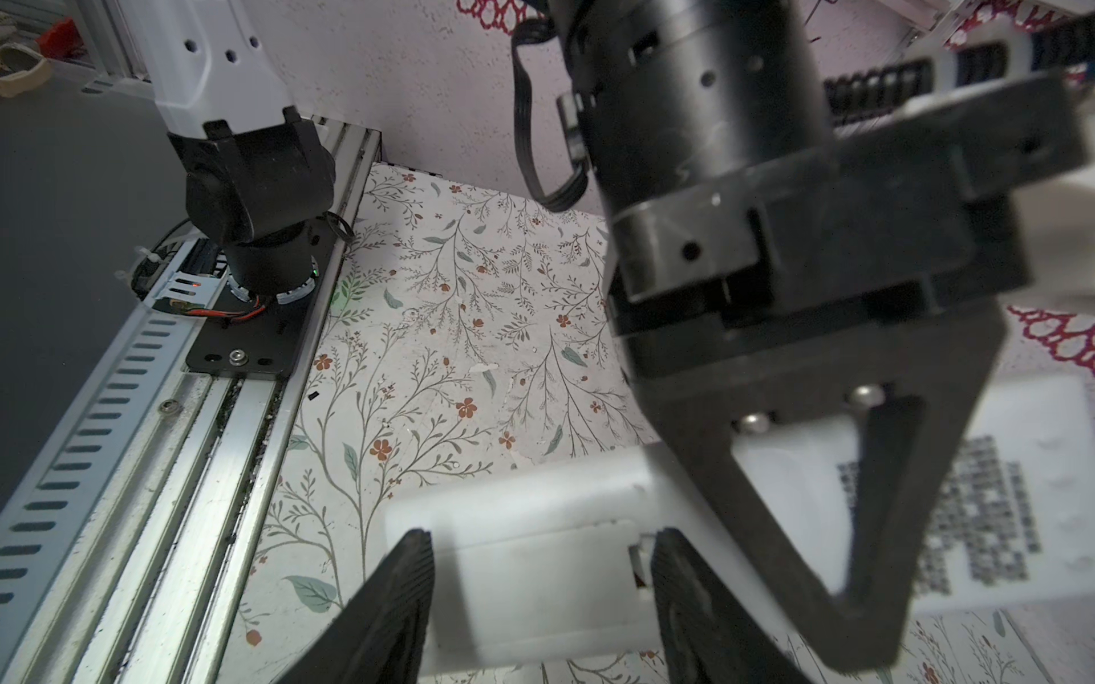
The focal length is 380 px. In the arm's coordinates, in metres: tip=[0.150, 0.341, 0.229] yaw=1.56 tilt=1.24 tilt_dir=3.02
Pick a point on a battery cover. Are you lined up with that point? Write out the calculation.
Battery cover: pixel (534, 568)
Where the gripper would land if it went straight down: (534, 556)
Error right in the image ≈ 0.001 m
Error up in the image ≈ -0.002 m
Image right, in the arm's axes = (cos(yaw), sin(yaw)) = (cos(1.56), sin(1.56)) = (0.011, 1.000)
Image up, in the arm's axes = (-sin(yaw), cos(yaw)) = (-1.000, 0.011)
Move = error right × image right + error up × image up = 0.001 × (0.011, 1.000) + (-0.002) × (-1.000, 0.011) = (0.002, 0.001) m
Target = tip + move = (0.150, 0.341) + (0.002, 0.001) = (0.152, 0.342) m
Distance to move = √(0.002² + 0.001²) = 0.002 m
Lined up (within 0.02 m)? 0.002 < 0.02, so yes
